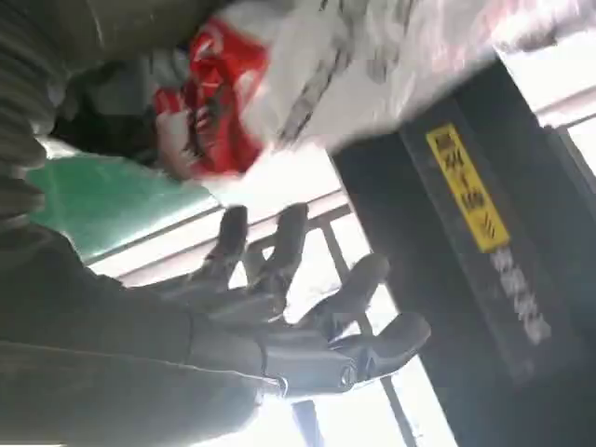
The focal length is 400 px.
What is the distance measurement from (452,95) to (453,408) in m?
0.20

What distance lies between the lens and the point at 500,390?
227mm

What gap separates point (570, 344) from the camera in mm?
225

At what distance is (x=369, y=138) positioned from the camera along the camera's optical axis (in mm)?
281

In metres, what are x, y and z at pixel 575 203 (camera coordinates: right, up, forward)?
(0.175, 0.013, 0.242)

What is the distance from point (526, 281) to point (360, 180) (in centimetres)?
12.3

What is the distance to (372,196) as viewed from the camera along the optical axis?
27.1cm

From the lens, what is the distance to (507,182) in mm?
254

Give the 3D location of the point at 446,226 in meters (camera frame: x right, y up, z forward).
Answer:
(0.096, -0.002, 0.255)

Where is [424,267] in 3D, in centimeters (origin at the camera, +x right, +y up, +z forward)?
(8.1, -2.8, 25.3)

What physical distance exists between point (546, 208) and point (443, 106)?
95 mm

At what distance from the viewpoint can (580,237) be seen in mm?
237

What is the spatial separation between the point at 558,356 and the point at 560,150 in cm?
12.9

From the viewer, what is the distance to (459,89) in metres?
0.28

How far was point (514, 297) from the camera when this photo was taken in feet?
0.78

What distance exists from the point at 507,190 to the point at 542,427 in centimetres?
14.2

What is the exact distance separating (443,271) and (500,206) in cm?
5.6

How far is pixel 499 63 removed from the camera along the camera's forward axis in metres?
0.27
